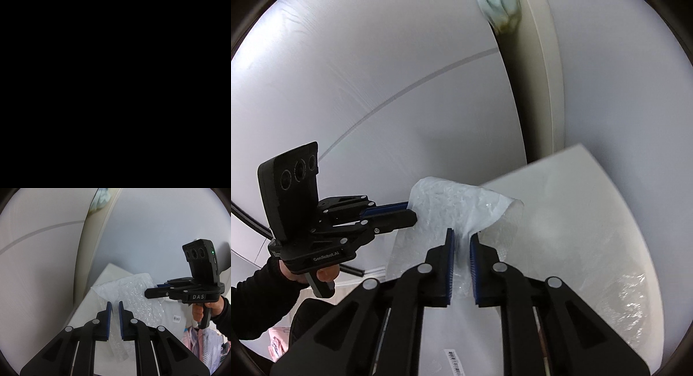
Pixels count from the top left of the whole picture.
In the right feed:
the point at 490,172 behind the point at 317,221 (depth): 323 millimetres
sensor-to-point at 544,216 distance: 183 millimetres
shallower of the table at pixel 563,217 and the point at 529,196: the table at pixel 563,217
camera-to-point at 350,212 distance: 138 millimetres
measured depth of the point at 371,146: 306 millimetres
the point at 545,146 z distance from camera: 383 millimetres
